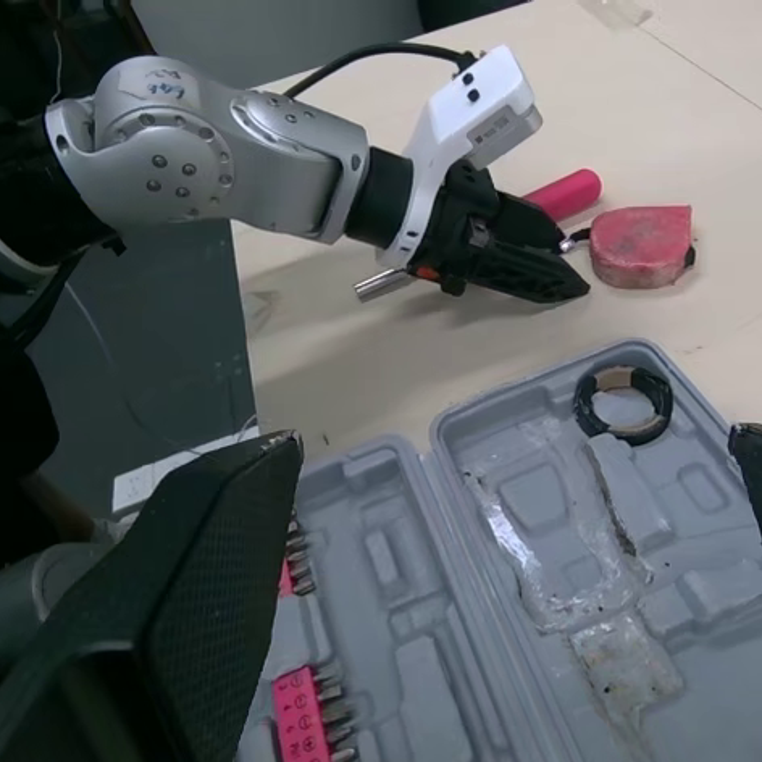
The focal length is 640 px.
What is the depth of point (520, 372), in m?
0.341
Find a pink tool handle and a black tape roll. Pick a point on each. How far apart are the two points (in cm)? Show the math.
Pink tool handle: at (575, 192), depth ≈ 40.7 cm
Black tape roll: at (611, 378), depth ≈ 30.9 cm
Gap across the image ≈ 12.1 cm
Depth gap = 40.7 − 30.9 = 9.8 cm
Straight-line distance = √(gap across the image² + depth gap²) = √(12.1² + 9.8²) = 15.6 cm
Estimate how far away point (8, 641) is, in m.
0.343
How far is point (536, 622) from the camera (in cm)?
24.5
